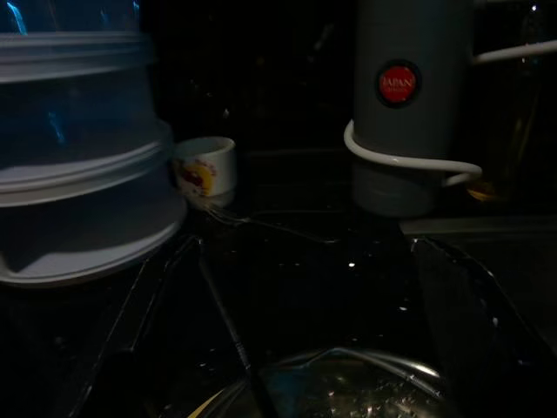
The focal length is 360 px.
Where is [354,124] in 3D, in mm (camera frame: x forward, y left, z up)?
(423, -86, 96)

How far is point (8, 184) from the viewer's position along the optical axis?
0.298 m

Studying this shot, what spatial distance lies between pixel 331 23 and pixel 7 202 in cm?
40.6

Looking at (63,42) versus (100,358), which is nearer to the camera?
(100,358)

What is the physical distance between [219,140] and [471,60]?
1.027 ft

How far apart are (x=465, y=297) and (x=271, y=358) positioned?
7.26 inches

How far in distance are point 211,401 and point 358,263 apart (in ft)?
0.675

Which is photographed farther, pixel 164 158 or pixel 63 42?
pixel 164 158

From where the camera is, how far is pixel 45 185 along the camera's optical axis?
11.94 inches

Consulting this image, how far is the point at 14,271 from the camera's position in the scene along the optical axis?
34.5cm

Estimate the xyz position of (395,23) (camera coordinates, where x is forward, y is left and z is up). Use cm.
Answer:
(33.6, -10.8, 17.2)

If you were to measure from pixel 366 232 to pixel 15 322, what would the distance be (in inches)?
13.85

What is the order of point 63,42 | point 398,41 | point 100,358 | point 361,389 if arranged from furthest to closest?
point 398,41 → point 63,42 → point 361,389 → point 100,358

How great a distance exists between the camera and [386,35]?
0.344 m

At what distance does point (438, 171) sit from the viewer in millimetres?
399

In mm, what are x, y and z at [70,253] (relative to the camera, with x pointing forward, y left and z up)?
(362, 217, -50)

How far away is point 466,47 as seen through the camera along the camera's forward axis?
1.148ft

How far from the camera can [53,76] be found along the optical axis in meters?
0.280

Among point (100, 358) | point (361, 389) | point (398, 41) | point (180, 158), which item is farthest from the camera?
point (180, 158)

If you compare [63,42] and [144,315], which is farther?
[63,42]

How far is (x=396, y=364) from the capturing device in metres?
0.216

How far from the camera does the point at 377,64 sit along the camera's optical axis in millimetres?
361

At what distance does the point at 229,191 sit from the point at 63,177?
19.9 cm
